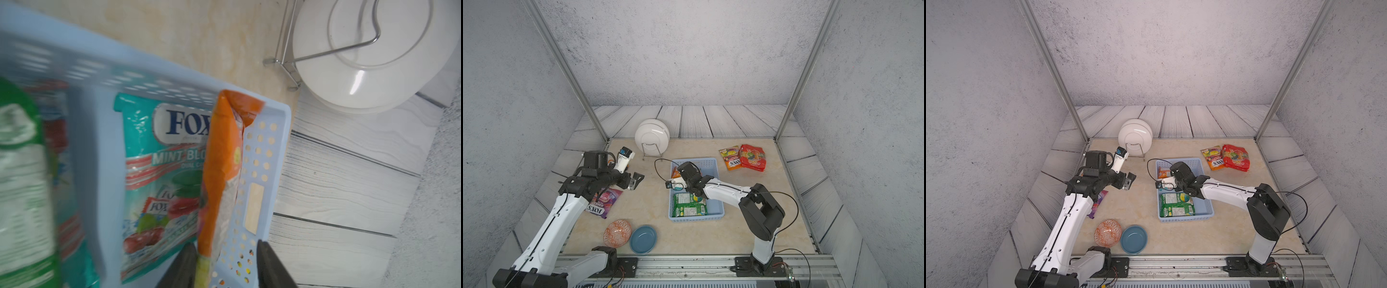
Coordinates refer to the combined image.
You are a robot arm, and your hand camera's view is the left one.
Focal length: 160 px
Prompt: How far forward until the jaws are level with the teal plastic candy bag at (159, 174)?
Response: 5.2 centimeters

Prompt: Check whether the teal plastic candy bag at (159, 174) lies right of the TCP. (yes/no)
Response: no

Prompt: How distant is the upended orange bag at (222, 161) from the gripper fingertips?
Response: 5.0 centimeters

